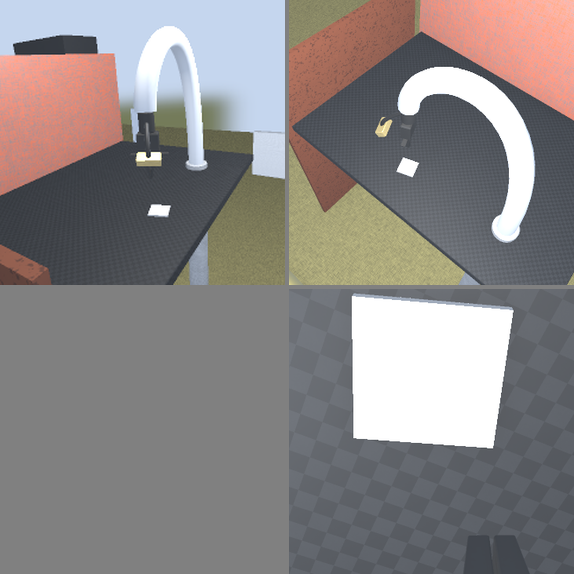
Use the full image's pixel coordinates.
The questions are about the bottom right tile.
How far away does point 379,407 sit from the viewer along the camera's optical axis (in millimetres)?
205

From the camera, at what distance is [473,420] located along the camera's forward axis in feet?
0.678

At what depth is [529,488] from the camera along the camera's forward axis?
22.8cm

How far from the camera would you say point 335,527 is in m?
0.243

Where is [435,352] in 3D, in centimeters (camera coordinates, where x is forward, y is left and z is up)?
(19.3, -0.2, 3.1)

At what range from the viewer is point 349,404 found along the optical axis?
0.210 m

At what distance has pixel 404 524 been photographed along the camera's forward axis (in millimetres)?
241

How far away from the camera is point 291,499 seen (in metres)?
0.235

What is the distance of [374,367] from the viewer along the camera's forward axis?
0.197 meters

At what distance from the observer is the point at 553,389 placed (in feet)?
0.668
